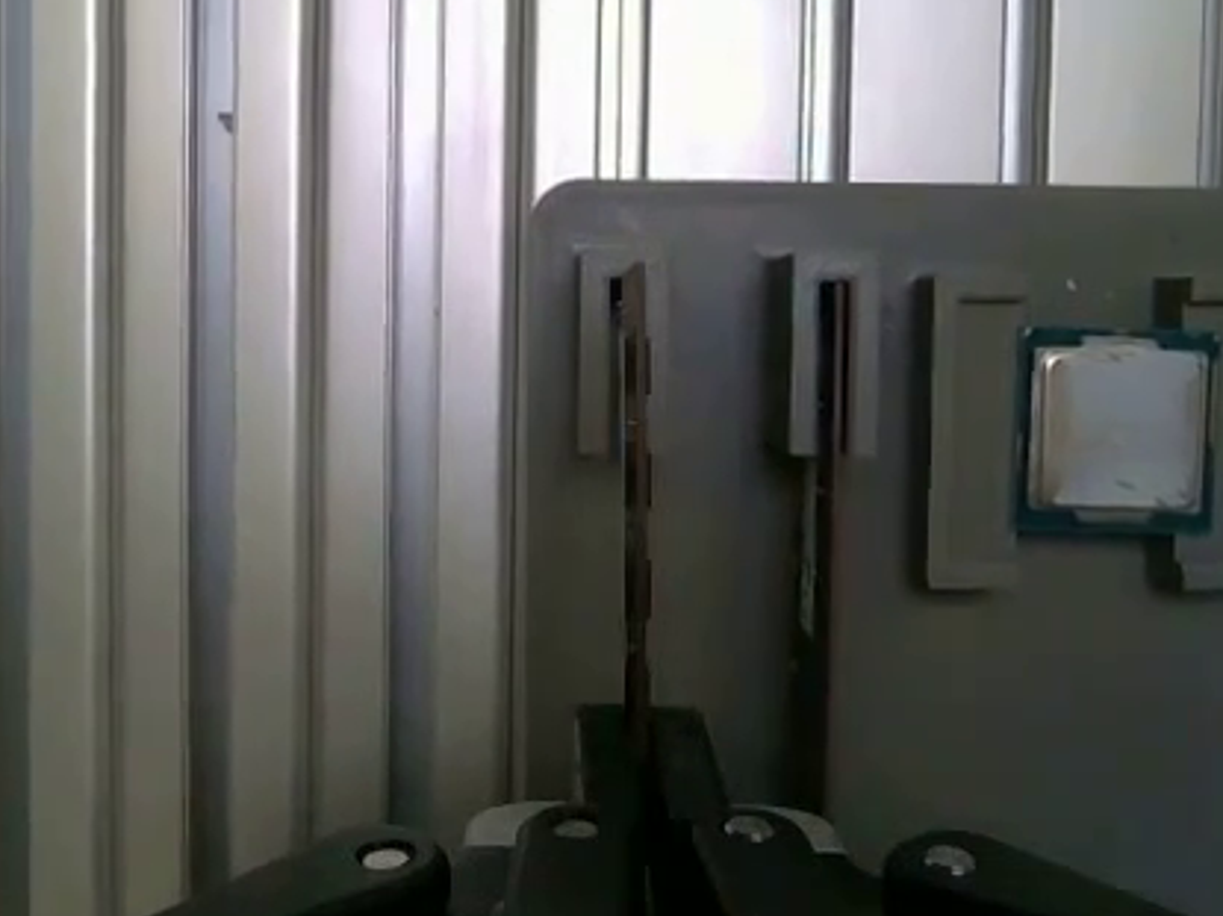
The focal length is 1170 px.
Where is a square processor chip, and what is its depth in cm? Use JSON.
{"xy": [1118, 402], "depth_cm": 20.9}
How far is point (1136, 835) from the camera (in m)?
0.225
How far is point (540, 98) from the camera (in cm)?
22.5
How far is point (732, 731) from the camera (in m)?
0.223
